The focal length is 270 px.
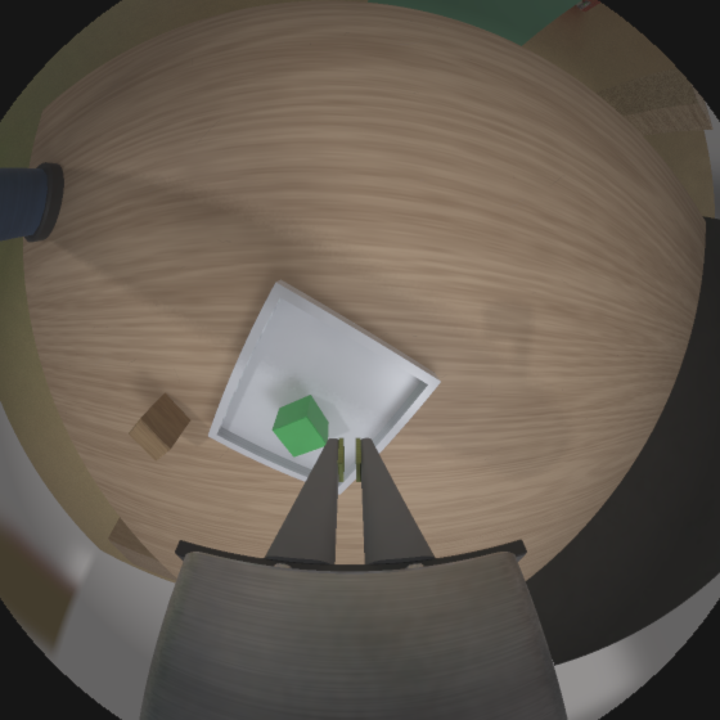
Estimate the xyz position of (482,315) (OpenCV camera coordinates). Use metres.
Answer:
(0.098, -0.035, 0.197)

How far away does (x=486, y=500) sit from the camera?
0.30 metres

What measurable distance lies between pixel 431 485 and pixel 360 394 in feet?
0.49

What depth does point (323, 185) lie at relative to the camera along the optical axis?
15.2cm

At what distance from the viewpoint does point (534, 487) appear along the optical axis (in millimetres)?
306

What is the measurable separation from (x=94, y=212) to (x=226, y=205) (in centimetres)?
15.0

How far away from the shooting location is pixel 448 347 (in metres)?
0.21

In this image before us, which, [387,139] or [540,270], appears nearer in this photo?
[387,139]

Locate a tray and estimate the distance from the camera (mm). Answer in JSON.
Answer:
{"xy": [320, 373], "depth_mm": 204}

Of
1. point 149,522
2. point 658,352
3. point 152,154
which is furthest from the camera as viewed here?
point 149,522

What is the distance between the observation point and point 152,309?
0.17 metres

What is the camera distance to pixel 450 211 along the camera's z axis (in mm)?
164

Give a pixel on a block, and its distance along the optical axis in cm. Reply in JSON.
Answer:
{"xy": [301, 426], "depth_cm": 18.5}

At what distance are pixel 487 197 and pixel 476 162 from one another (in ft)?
0.09

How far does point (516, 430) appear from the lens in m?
0.25

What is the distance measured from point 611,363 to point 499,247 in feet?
0.76

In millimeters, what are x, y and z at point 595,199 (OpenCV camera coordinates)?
(229, -155, 154)

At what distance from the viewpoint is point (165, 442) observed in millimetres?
175
